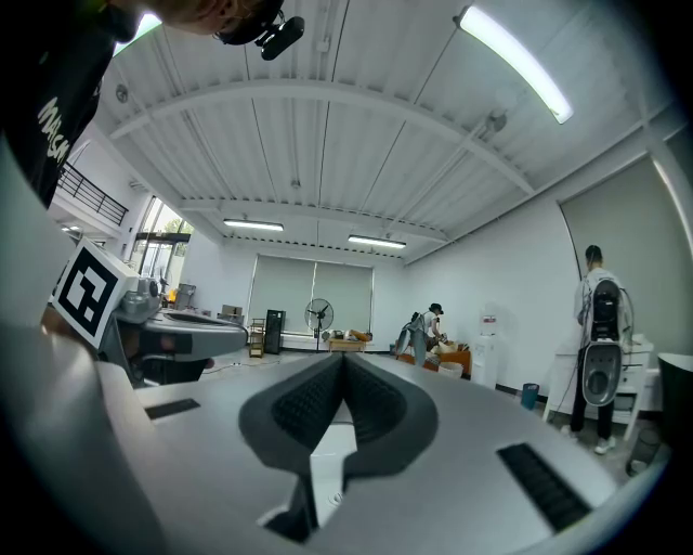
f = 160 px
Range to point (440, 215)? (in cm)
252.8 cm
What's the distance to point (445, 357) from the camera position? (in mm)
2325 mm
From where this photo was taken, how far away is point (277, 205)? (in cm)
252.3 cm
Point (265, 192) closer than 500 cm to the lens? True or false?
true
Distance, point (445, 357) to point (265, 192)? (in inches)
155.6 in
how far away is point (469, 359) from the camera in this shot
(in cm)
232.3 cm
